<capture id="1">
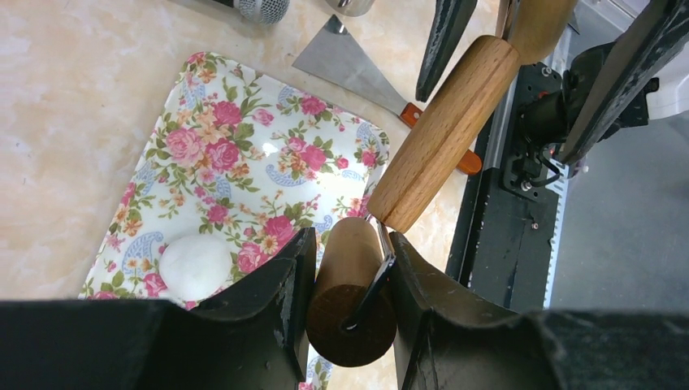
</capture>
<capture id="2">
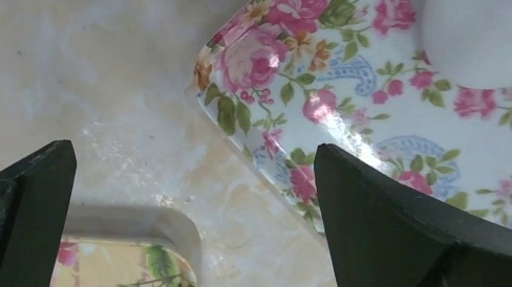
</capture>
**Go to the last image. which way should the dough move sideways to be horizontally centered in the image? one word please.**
Left.

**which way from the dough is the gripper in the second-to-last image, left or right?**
Right.

